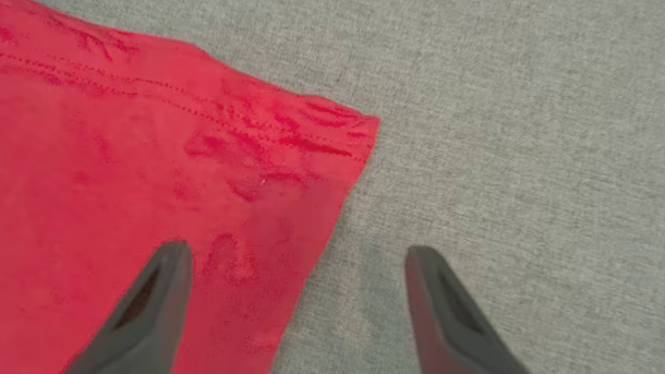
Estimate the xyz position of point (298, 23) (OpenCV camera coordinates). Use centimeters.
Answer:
(-1.4, -6.1, 20.4)

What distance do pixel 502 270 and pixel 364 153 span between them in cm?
6.3

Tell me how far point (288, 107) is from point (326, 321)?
7.7 centimetres

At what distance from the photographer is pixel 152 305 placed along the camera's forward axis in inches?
3.25

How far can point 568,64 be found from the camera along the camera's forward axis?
0.210m

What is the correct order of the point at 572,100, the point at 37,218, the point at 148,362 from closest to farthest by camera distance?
1. the point at 148,362
2. the point at 37,218
3. the point at 572,100

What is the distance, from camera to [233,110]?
0.625 feet

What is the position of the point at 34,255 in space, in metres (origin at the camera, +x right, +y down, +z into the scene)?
(-0.106, 0.024, 0.178)

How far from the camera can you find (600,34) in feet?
0.702

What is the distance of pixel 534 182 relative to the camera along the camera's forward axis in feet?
0.651

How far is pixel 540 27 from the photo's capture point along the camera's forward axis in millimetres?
212

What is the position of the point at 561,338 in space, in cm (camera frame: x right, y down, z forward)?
(7.8, 5.2, 19.0)

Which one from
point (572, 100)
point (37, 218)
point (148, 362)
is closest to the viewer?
point (148, 362)

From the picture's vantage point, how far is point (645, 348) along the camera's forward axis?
19.2cm

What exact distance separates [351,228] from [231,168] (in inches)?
1.86

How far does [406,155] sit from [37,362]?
14.9 cm

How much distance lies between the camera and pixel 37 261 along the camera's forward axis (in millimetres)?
178

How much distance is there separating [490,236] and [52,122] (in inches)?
6.38

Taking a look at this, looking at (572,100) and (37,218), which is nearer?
(37,218)

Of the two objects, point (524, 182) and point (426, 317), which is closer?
point (426, 317)

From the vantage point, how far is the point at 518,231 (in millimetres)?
195

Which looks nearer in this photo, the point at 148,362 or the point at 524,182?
the point at 148,362
